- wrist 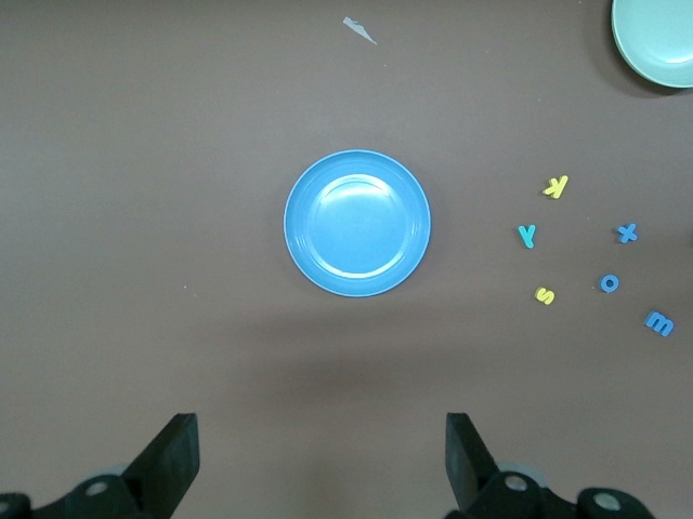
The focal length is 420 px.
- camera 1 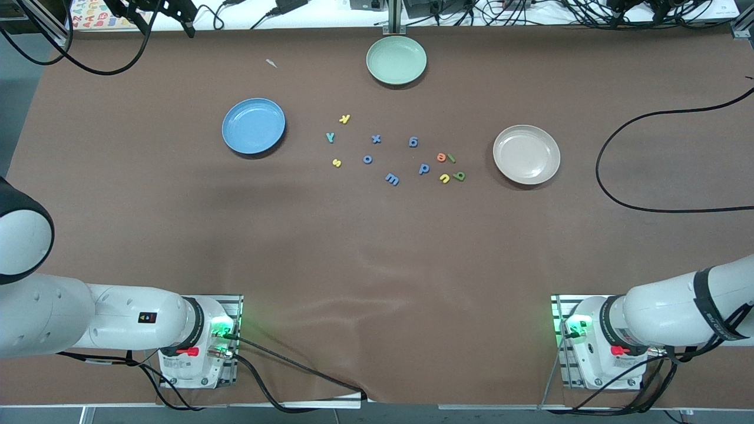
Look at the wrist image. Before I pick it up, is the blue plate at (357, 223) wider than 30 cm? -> no
